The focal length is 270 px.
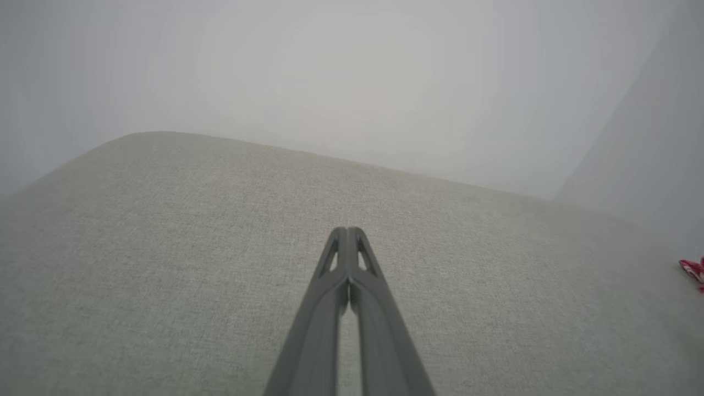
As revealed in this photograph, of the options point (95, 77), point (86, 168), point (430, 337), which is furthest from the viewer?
point (95, 77)

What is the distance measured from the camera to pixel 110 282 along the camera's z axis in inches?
7.93

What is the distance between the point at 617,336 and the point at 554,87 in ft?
1.853

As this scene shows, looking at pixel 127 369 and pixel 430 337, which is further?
pixel 430 337

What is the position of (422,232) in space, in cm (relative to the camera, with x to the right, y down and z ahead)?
(8.6, 5.4, 32.8)

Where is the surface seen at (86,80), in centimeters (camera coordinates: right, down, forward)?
(-60.0, -24.4, 58.2)

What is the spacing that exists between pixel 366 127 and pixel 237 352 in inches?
21.62

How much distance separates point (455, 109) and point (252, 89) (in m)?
0.471

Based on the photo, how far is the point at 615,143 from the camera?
694 mm

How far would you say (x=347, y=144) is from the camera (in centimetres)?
67.2

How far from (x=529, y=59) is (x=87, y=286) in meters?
0.797

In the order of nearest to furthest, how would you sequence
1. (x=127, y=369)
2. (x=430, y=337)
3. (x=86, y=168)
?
1. (x=127, y=369)
2. (x=430, y=337)
3. (x=86, y=168)

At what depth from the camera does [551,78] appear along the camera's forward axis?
607 mm

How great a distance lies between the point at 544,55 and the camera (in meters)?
0.581

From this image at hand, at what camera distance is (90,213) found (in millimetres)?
260

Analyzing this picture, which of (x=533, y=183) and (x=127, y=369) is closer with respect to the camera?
(x=127, y=369)

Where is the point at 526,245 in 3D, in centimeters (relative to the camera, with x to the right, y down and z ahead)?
(23.2, 7.6, 35.4)

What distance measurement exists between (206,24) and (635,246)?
0.900 m

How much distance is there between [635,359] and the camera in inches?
9.45

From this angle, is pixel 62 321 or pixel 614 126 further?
pixel 614 126

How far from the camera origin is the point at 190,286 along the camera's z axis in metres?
0.212

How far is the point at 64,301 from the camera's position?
0.182 metres

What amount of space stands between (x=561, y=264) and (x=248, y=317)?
370 millimetres
